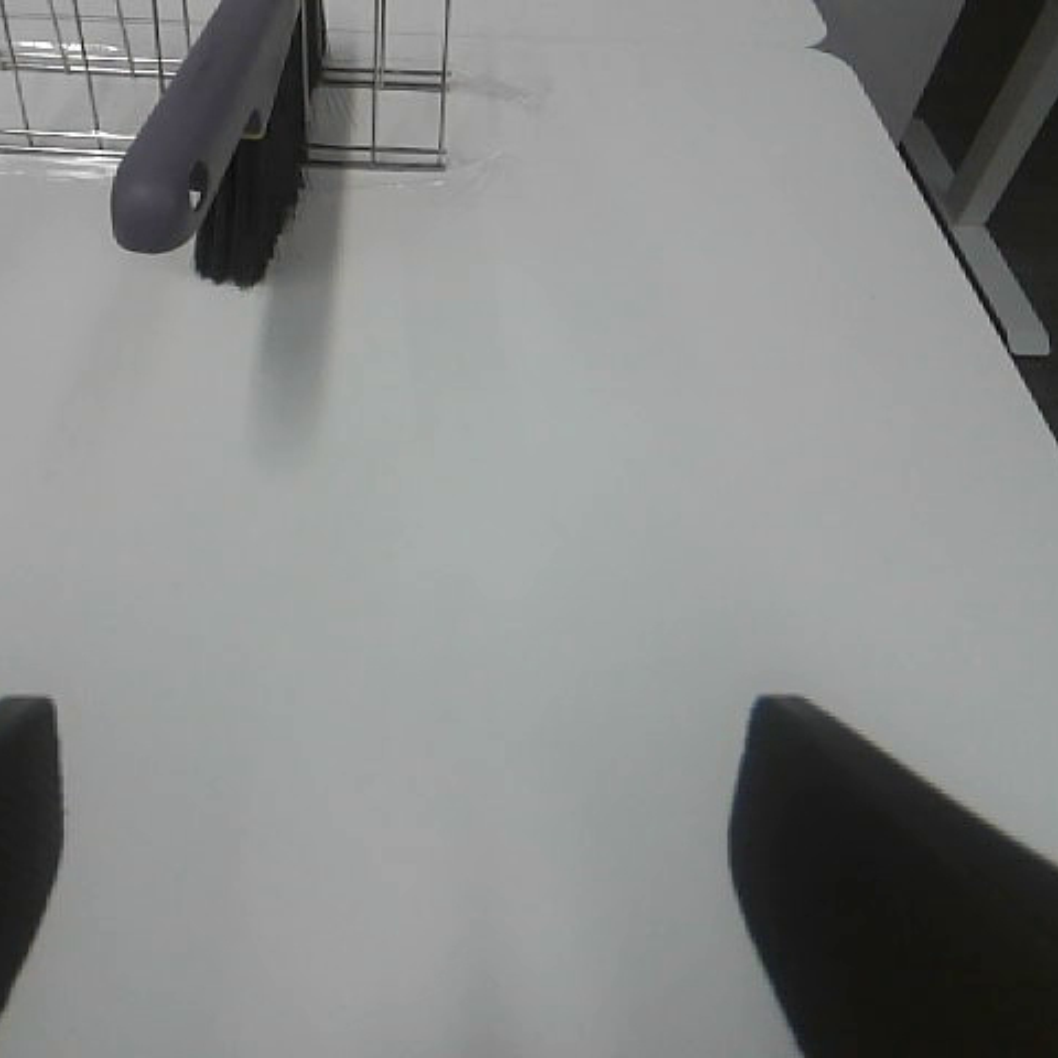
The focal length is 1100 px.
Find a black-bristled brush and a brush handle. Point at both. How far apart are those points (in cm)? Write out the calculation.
Black-bristled brush: pixel (214, 164), depth ≈ 38.1 cm
Brush handle: pixel (219, 98), depth ≈ 39.3 cm
Offset across the image ≈ 2.7 cm
Depth offset = 39.3 − 38.1 = 1.2 cm
Total distance = √(offset across the image² + depth offset²) = √(2.7² + 1.2²) = 3.0 cm
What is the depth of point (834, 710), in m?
0.391
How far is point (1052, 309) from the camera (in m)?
1.748
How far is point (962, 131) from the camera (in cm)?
205.8
